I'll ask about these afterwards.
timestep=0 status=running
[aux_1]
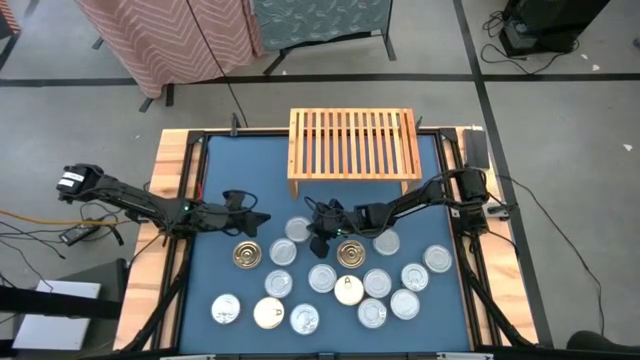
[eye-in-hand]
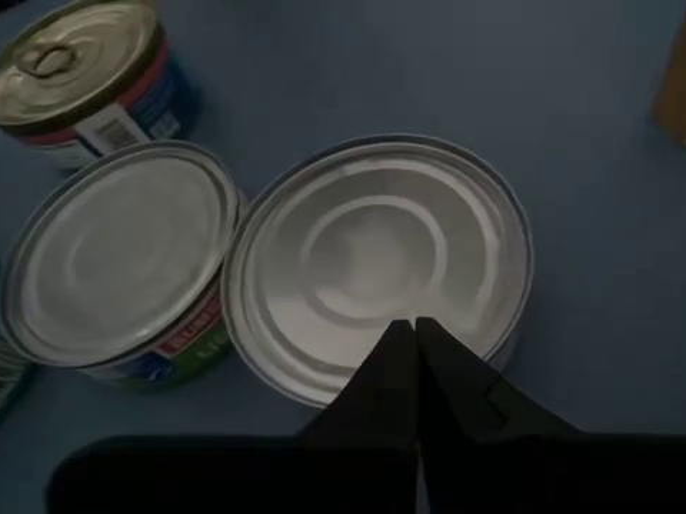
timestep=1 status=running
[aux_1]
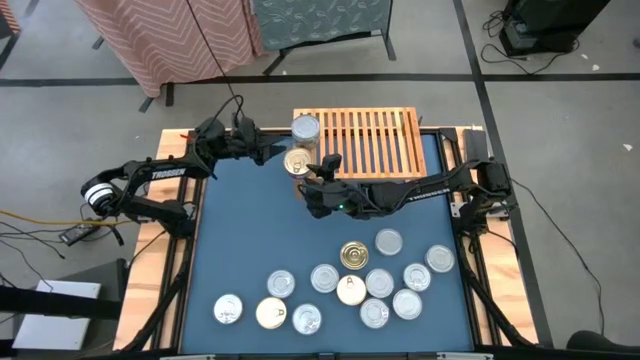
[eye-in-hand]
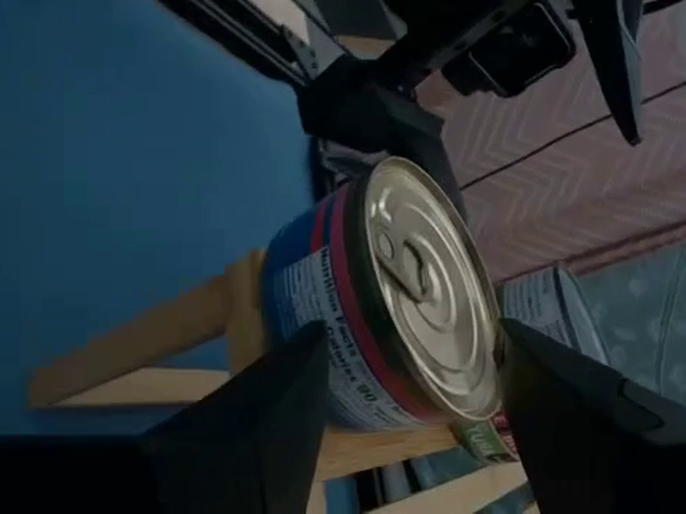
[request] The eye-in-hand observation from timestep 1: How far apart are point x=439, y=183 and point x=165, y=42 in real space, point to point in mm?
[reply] 319 mm.
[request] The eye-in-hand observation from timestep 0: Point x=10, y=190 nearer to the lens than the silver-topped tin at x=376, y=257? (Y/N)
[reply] N.
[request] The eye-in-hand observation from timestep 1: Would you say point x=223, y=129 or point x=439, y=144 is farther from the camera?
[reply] Point x=223, y=129.
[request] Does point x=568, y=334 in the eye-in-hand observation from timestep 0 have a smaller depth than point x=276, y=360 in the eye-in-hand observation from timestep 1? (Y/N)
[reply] N.
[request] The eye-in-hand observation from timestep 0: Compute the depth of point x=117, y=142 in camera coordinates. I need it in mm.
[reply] 200 mm.
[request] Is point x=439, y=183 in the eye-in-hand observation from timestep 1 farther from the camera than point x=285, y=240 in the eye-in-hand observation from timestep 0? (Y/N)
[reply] Y.
